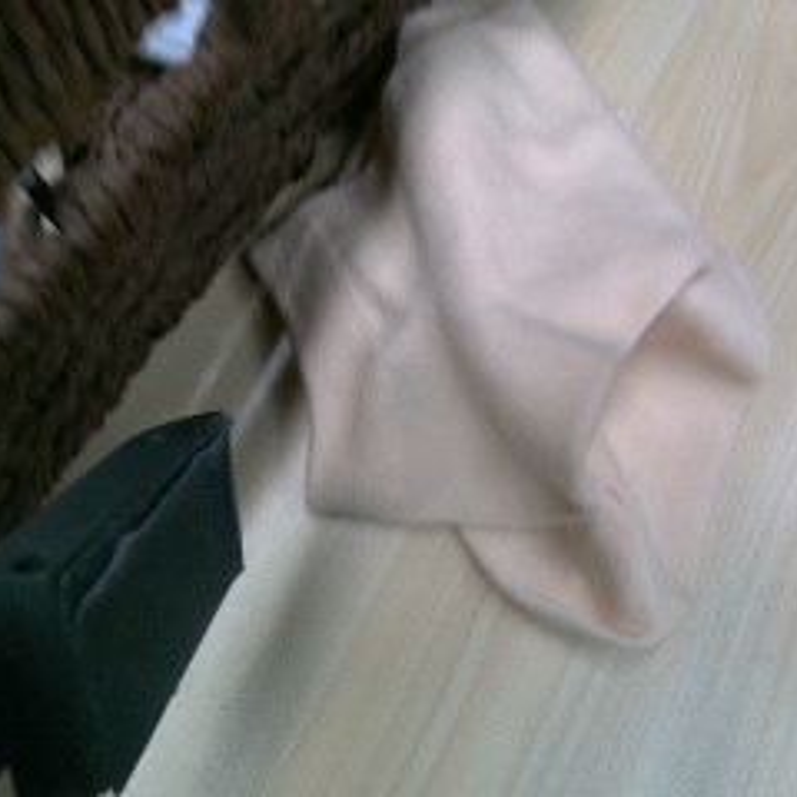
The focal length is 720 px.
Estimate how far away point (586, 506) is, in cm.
16.0
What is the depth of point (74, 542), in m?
0.063
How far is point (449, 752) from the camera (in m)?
0.150
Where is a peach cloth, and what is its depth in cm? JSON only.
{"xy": [516, 333], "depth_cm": 13.9}
